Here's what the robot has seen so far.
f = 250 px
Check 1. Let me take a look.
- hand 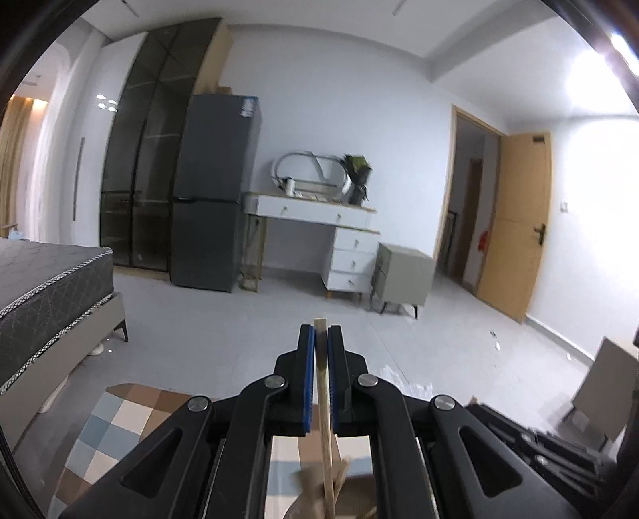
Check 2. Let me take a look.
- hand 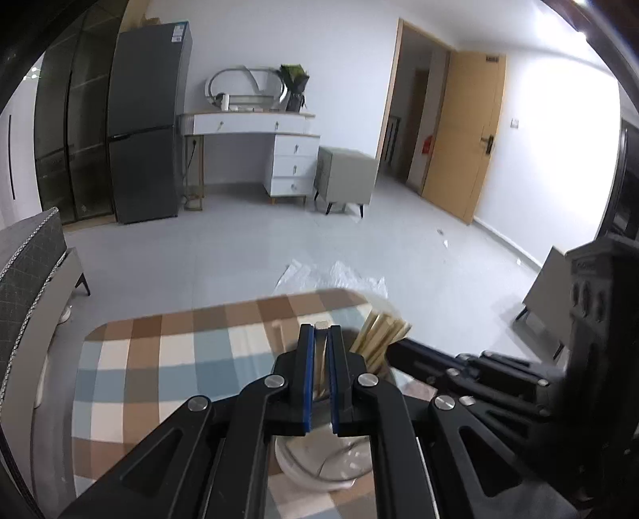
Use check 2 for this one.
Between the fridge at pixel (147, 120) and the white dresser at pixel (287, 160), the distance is 104 centimeters.
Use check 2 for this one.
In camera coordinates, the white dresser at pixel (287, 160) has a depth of 169 centimeters.
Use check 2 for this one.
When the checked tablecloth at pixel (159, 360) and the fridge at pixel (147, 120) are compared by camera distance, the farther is the fridge.
